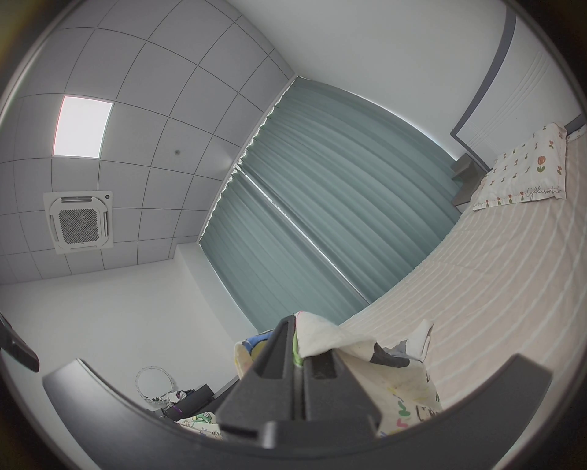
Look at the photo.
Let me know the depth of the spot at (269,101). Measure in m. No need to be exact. 1.80 metres
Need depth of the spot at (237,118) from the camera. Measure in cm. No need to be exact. 171 centimetres
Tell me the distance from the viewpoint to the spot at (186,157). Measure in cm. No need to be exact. 163 centimetres
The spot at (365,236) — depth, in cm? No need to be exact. 148 centimetres
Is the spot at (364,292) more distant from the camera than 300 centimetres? no
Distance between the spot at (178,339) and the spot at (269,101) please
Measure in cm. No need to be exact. 360 centimetres
